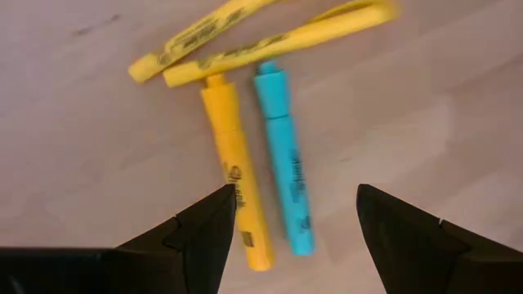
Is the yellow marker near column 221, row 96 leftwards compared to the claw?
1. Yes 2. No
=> 1. Yes
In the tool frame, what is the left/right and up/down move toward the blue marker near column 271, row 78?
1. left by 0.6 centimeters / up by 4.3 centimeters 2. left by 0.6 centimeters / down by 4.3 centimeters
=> 1. left by 0.6 centimeters / up by 4.3 centimeters
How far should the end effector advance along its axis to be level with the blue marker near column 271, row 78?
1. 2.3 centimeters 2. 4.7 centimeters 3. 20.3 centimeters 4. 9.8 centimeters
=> 2. 4.7 centimeters
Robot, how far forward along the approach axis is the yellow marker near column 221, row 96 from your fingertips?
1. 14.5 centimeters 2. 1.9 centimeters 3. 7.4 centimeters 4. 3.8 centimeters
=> 4. 3.8 centimeters
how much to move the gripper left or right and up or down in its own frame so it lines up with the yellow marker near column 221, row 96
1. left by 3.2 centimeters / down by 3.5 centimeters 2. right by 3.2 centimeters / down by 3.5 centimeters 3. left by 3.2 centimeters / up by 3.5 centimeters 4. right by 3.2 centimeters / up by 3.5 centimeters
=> 3. left by 3.2 centimeters / up by 3.5 centimeters
